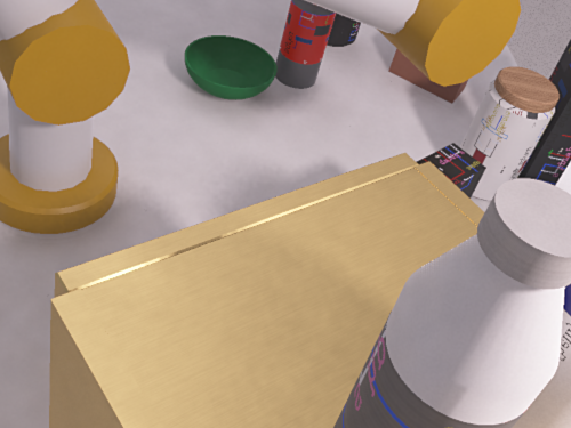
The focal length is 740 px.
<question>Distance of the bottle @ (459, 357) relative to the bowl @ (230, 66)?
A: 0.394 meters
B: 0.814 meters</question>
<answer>B</answer>
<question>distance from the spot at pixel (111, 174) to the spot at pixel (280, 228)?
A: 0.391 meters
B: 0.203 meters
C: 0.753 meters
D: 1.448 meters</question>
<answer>A</answer>
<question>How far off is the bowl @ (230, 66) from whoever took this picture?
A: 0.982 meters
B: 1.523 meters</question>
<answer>A</answer>
